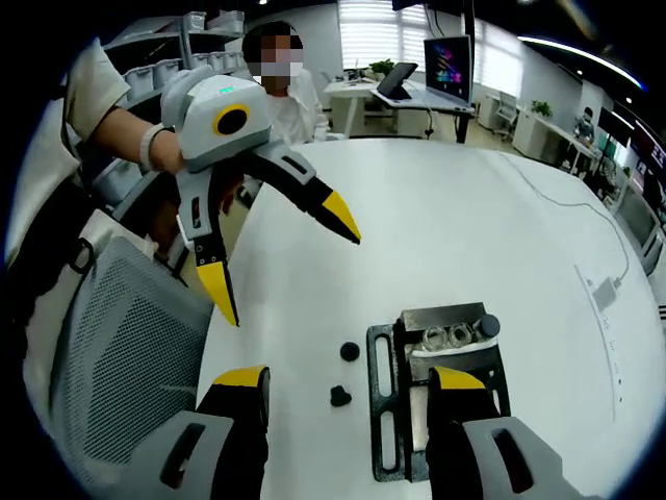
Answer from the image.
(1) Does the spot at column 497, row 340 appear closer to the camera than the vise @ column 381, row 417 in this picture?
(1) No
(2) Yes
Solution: (1) No
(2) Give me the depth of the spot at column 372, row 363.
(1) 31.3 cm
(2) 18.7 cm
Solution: (2) 18.7 cm
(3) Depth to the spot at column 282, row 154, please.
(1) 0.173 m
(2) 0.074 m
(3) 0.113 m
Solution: (1) 0.173 m
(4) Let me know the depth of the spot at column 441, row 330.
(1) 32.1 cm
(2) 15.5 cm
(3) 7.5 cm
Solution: (2) 15.5 cm
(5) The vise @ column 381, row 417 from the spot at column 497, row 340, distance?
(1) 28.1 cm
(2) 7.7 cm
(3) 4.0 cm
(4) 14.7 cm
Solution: (4) 14.7 cm
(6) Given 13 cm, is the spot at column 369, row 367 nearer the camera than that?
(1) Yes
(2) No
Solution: (2) No
